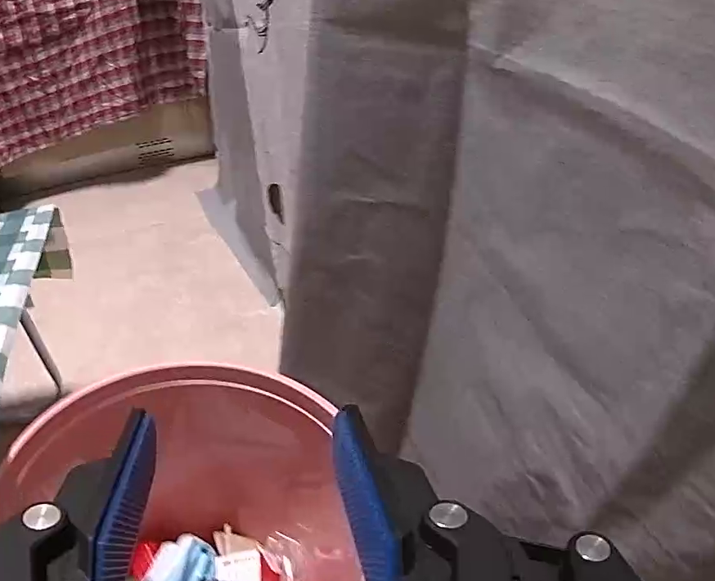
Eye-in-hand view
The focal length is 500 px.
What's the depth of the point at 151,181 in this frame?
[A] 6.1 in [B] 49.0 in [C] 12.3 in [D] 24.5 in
[B]
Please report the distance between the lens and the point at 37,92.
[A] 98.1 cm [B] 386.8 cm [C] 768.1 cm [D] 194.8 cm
[A]
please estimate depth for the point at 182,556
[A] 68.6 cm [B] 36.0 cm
[B]
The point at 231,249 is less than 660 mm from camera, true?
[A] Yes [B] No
[B]
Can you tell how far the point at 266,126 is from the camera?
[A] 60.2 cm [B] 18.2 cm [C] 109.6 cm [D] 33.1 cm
[A]
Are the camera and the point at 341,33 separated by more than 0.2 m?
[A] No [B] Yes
[B]
